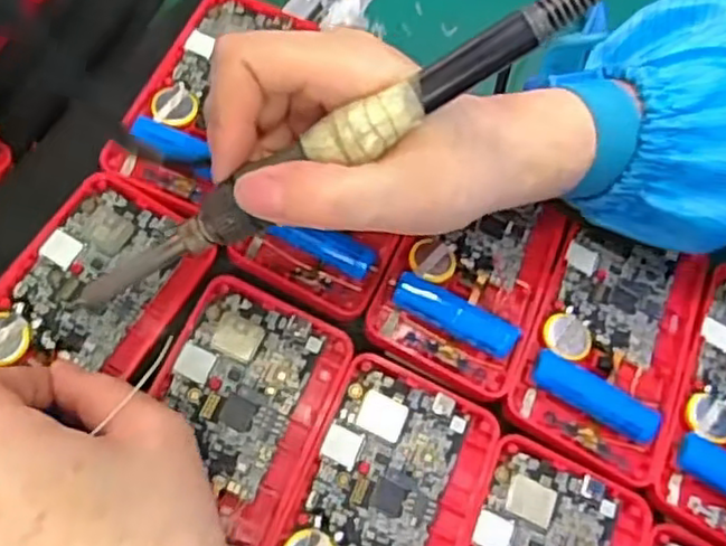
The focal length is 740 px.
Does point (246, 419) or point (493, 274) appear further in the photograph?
point (493, 274)

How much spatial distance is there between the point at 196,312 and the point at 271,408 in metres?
0.05

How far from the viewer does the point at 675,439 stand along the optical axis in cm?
31.5

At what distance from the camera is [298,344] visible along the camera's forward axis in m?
0.29

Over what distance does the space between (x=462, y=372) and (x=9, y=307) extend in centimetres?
17.5

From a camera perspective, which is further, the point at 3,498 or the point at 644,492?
the point at 644,492

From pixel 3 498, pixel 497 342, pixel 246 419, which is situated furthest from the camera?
pixel 497 342

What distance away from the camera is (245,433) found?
0.901 feet

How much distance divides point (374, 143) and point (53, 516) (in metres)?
0.14

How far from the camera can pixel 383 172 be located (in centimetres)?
22.6

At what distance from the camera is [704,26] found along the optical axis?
316mm

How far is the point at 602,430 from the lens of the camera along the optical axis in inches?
12.19

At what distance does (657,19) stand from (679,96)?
0.07m

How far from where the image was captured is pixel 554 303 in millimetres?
326

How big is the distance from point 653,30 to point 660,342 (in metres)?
0.14

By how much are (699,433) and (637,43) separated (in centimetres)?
16.8

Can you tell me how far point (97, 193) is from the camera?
0.29 metres

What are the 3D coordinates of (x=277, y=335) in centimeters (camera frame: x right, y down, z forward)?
(-3.3, 2.4, 29.0)

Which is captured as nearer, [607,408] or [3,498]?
[3,498]

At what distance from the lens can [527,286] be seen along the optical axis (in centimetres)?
32.6

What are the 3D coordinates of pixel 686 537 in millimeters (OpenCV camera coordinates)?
(118, 97, 298)

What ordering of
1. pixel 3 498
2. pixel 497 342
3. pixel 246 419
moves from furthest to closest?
pixel 497 342 → pixel 246 419 → pixel 3 498

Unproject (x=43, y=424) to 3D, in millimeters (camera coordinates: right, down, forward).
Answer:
(-88, 42, 203)
